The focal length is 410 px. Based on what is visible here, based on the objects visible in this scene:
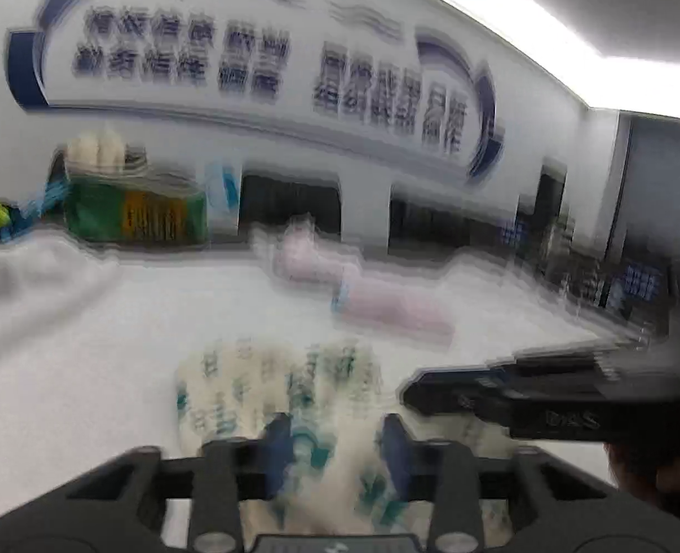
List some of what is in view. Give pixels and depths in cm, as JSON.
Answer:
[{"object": "white towel-covered table", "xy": [61, 368], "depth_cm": 27.3}]

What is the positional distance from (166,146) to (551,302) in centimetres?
240.9

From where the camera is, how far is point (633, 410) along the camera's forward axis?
119 millimetres

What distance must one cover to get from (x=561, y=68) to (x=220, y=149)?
352.0cm

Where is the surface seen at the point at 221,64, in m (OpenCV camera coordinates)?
(-0.758, -1.409, 2.377)

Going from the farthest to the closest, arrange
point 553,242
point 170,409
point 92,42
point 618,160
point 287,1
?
point 618,160, point 287,1, point 92,42, point 553,242, point 170,409

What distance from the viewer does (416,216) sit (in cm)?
195.5

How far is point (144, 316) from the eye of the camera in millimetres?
402

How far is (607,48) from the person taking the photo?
293.2 cm

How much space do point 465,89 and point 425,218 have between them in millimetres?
1936

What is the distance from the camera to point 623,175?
146.12 inches

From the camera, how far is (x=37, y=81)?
72.76 inches

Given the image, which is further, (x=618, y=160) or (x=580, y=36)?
(x=618, y=160)

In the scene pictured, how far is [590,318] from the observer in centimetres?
79.9

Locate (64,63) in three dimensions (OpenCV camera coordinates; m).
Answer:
(-1.692, -1.404, 1.896)

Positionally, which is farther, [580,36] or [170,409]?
[580,36]

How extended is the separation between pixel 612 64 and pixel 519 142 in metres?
1.45

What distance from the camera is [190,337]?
15.03 inches
